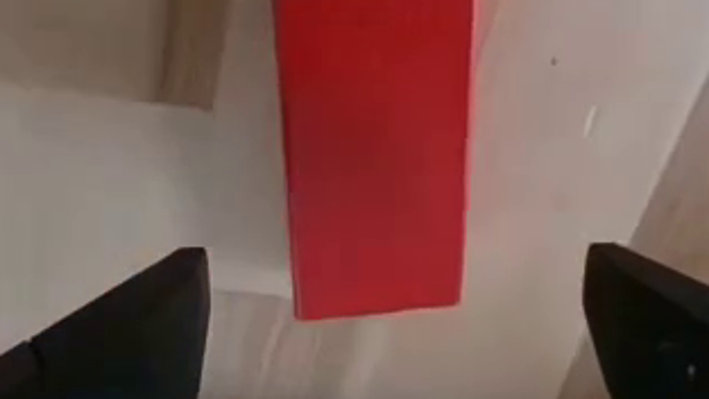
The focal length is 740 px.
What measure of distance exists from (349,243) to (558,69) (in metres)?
0.049

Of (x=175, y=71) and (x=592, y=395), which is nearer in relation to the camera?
(x=175, y=71)

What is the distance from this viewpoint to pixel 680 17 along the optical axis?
129 millimetres

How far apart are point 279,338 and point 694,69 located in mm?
97

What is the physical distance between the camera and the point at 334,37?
106 millimetres

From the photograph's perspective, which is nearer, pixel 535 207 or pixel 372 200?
pixel 372 200

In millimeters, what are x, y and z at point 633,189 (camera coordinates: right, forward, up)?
(55, 148, 2)

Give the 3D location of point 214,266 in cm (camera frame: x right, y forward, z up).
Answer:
(-2.7, 14.4, -1.3)

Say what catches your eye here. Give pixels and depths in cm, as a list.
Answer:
- red block (377, 137): 11.6 cm

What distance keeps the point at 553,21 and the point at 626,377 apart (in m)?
0.061

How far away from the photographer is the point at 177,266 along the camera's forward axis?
0.099m

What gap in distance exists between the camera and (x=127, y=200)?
0.437ft

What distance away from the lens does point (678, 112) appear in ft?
0.458

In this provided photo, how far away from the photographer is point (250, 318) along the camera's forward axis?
152 millimetres

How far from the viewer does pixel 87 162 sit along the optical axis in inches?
5.04

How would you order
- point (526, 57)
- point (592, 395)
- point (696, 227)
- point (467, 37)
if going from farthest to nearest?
point (592, 395) > point (696, 227) > point (526, 57) > point (467, 37)

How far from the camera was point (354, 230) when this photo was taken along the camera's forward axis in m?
0.125

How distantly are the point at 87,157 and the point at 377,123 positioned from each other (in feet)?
0.171
